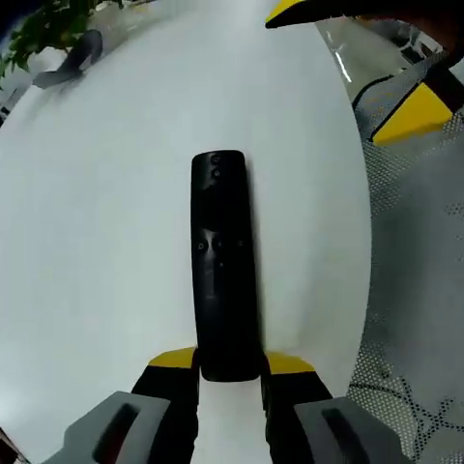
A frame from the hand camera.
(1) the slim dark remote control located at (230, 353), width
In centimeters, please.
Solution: approximately 3.5 centimeters
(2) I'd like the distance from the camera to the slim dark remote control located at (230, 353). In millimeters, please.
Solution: approximately 105 millimeters
